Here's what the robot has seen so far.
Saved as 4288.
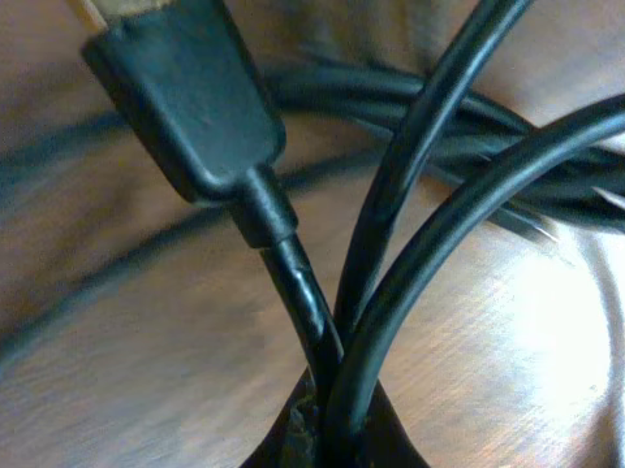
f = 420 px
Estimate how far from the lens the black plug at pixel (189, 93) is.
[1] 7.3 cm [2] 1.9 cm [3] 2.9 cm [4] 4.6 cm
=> [1]
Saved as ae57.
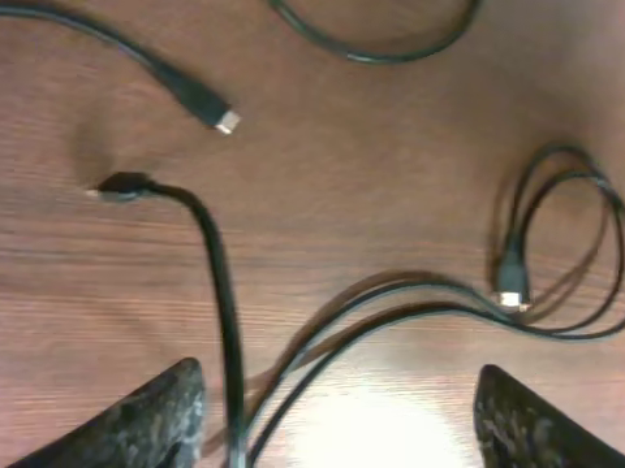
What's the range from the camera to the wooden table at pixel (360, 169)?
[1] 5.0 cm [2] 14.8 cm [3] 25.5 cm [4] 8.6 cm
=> [3]
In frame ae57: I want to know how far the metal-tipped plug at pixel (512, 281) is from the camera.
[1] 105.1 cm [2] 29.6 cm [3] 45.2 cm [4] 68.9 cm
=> [2]
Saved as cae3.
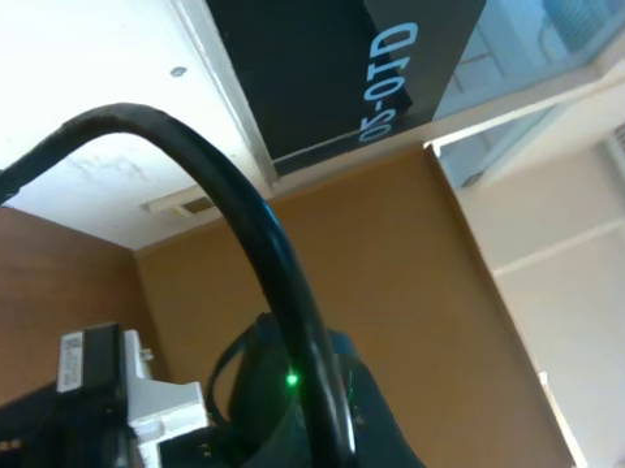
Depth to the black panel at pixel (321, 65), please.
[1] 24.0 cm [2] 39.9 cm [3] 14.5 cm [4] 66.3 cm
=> [4]
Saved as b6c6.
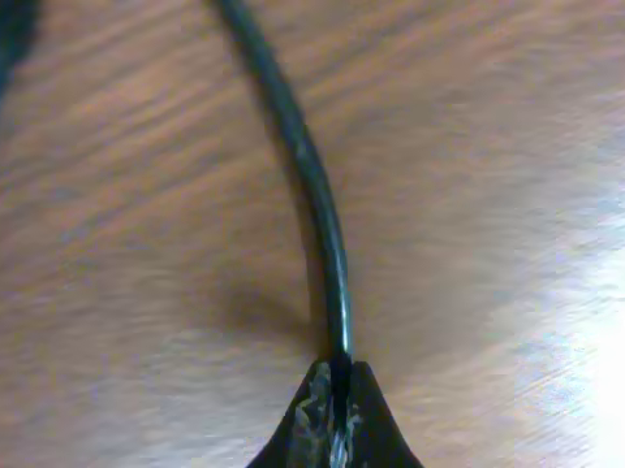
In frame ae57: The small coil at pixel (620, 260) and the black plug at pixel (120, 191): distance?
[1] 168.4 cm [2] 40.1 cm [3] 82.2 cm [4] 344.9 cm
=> [2]
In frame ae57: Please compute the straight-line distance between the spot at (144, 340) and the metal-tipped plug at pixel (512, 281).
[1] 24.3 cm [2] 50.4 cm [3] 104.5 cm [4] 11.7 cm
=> [1]
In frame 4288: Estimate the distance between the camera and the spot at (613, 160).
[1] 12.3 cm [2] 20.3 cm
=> [1]
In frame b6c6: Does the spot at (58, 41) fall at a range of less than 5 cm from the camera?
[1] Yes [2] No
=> [2]
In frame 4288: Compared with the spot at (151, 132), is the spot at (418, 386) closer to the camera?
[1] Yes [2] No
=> [2]
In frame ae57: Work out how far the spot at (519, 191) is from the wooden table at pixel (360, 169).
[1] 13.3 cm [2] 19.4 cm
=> [1]
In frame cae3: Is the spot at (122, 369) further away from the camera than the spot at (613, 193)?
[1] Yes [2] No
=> [2]
